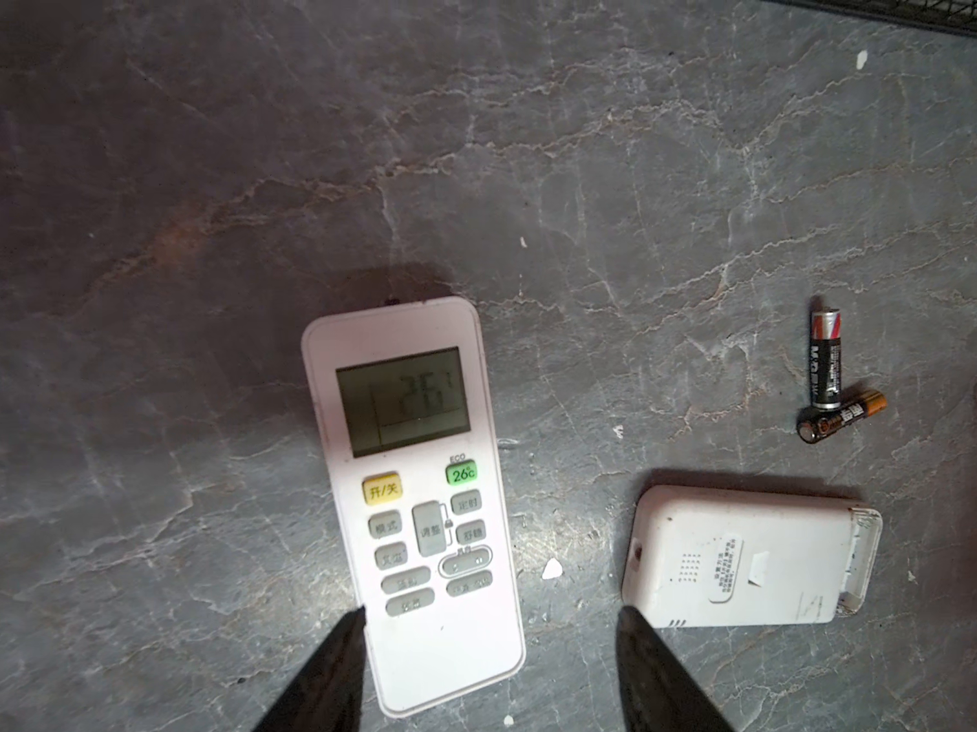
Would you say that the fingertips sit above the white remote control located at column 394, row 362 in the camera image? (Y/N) N
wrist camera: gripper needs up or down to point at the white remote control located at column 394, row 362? up
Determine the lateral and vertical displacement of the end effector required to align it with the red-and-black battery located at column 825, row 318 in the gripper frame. 14.9 centimeters right; 2.7 centimeters up
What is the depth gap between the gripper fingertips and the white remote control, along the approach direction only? 6.3 centimeters
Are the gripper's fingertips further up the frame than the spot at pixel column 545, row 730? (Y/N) Y
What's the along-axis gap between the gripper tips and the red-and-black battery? 11.9 centimeters
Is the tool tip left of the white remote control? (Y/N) N
